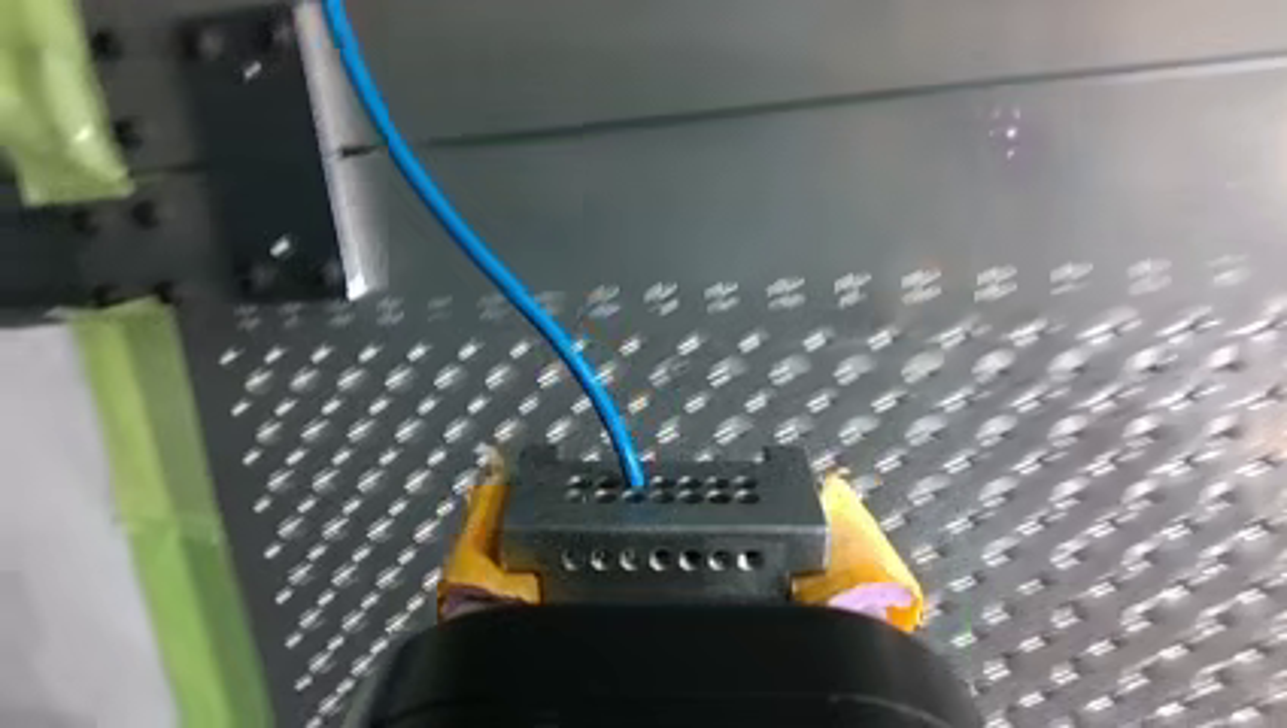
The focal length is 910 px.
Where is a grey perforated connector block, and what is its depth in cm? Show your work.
Position in the image: (702, 538)
Opposite edges: (505, 524), (824, 527)
Apparent span = √((824 − 505)² + (527 − 524)²) = 319 px
Actual span ≈ 3.9 cm
Depth = focal length × actual span ÷ apparent span = 910 × 3.9 ÷ 319 = 11.1 cm
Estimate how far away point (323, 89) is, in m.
0.303
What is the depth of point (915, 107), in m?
0.257
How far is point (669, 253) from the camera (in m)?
0.288
